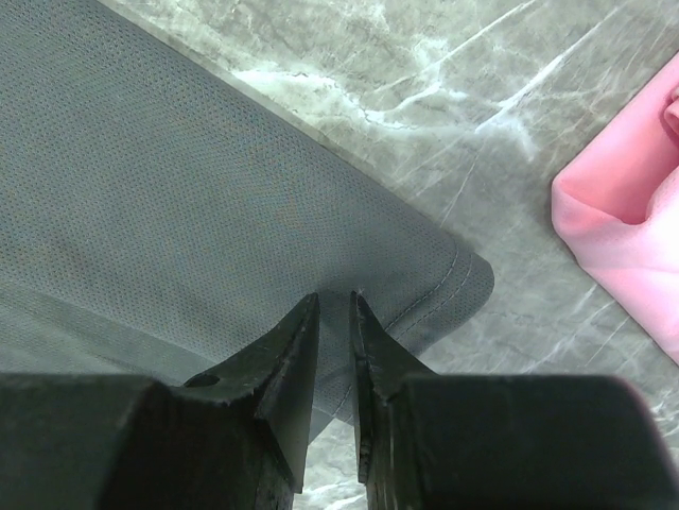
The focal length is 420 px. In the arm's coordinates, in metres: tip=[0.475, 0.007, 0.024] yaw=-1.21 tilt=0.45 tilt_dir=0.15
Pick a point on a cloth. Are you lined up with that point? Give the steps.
Cloth: at (616, 196)
Where the gripper would land: (331, 295)
Gap right in the image ≈ 0.099 m
Gap up in the image ≈ 0.036 m
Image right, in the arm's axes = (cos(yaw), sin(yaw)) = (cos(-1.21), sin(-1.21)) = (0.353, -0.936)
Image up, in the arm's axes = (-sin(yaw), cos(yaw)) = (0.936, 0.353)
Move = gap right · image right + gap up · image up = 0.099 · (0.353, -0.936) + 0.036 · (0.936, 0.353) = (0.069, -0.080) m
New position = tip + move = (0.475, 0.007) + (0.069, -0.080) = (0.544, -0.073) m
Length of the move = √(0.069² + (-0.080)²) = 0.106 m
Lined up (within 0.02 m)? 0.106 ≥ 0.02, so no
